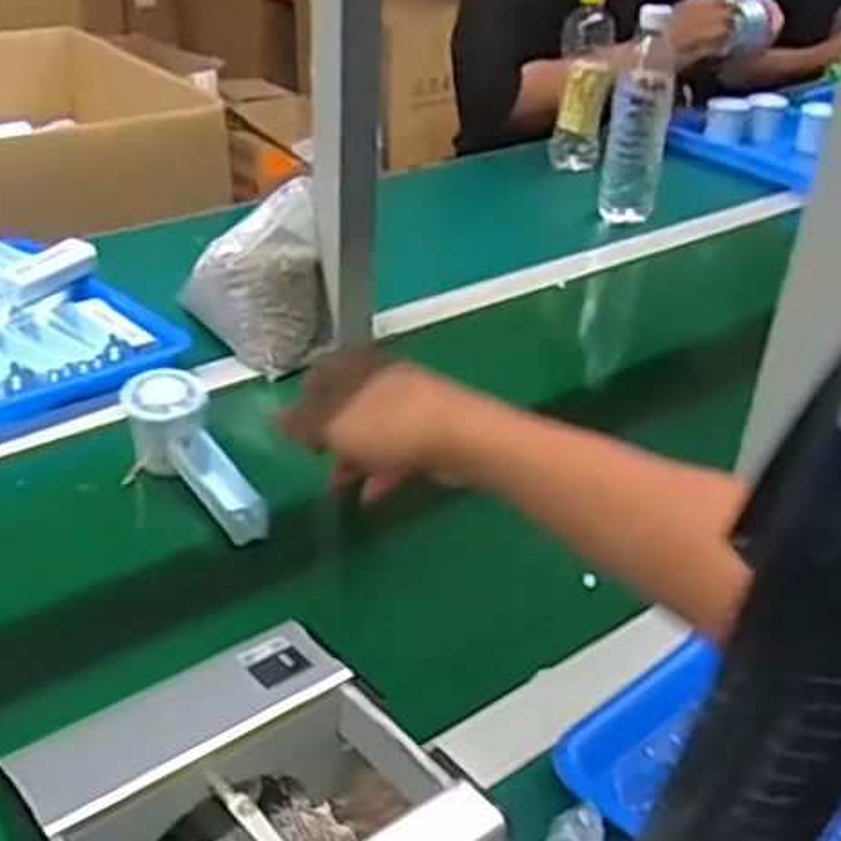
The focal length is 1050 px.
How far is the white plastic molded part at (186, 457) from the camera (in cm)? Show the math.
Endpoints: (149, 370), (243, 547)
Actual size ~ 14.4 cm
Apparent size = sqrt((243 - 149)**2 + (547 - 370)**2) = 200 px
Depth = focal length * actual size / apparent size = 1050 * 14.4 / 200 = 75.6 cm
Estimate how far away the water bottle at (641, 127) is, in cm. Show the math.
Endpoints: (657, 3), (623, 225)
Actual size ~ 26.5 cm
Apparent size = sqrt((657 - 623)**2 + (225 - 3)**2) = 225 px
Depth = focal length * actual size / apparent size = 1050 * 26.5 / 225 = 123.7 cm
